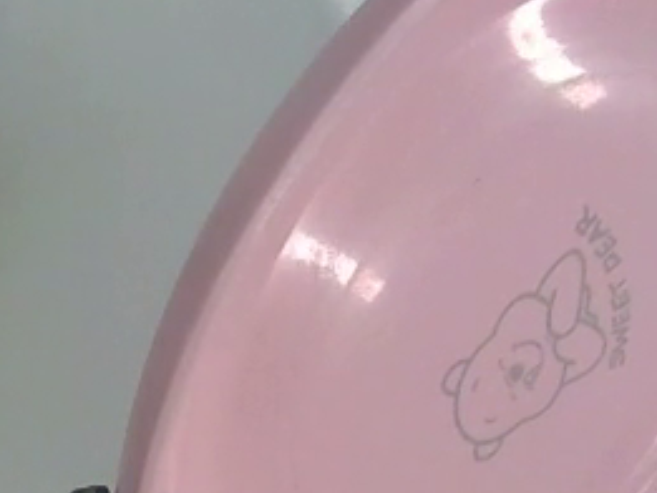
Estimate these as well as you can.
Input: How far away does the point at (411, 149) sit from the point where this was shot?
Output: around 15.3 centimetres
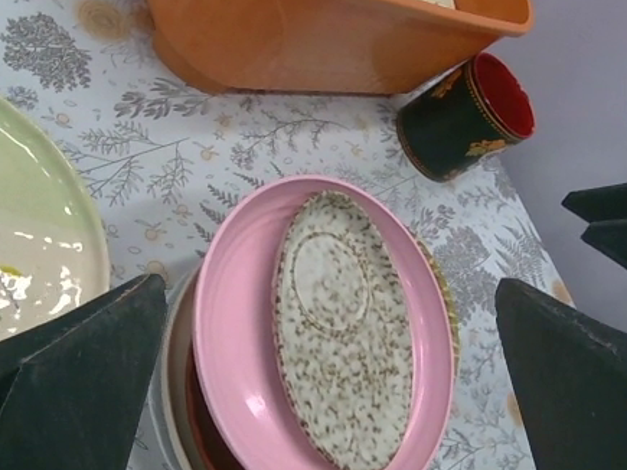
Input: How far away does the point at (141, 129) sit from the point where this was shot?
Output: around 41.7 centimetres
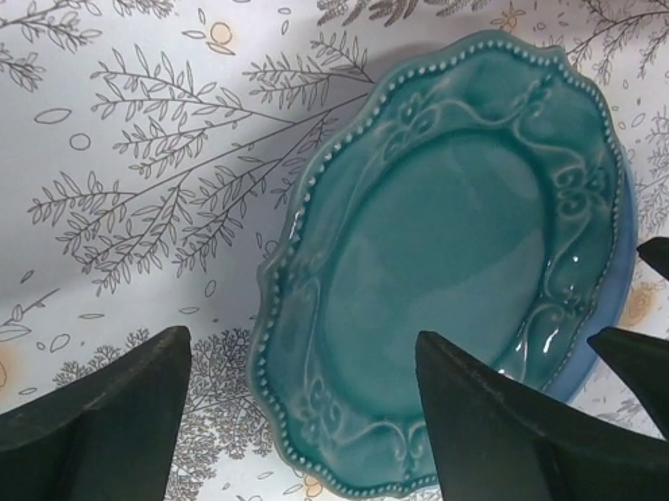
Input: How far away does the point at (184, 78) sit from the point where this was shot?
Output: around 18.7 centimetres
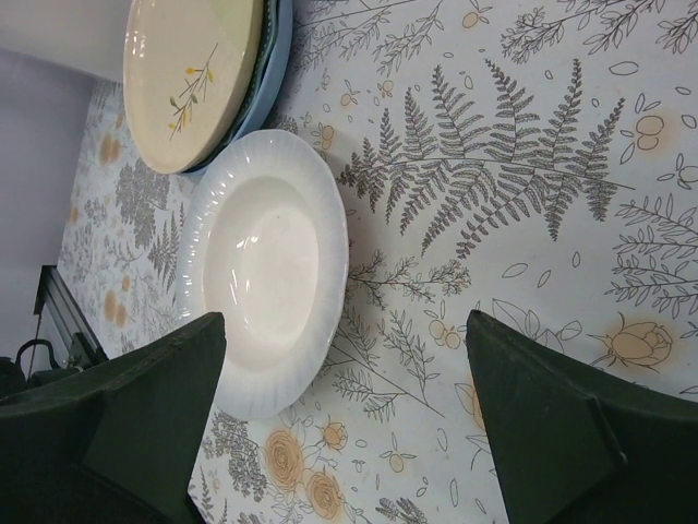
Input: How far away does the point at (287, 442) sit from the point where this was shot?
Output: around 29.0 centimetres
